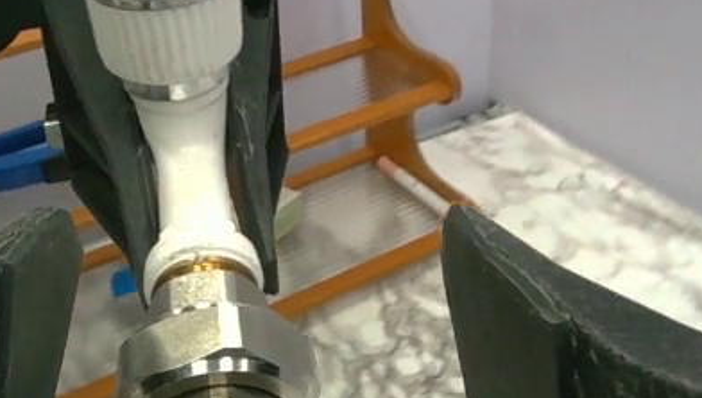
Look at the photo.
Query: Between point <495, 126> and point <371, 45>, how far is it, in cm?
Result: 26.4
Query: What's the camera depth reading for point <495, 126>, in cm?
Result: 97.5
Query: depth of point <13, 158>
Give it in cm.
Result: 60.4
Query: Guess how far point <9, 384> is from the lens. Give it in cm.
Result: 11.2
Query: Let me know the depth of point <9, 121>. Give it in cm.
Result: 74.3
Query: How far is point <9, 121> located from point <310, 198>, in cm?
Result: 32.3
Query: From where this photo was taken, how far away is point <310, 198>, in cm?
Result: 85.3
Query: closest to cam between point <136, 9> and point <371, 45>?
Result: point <136, 9>
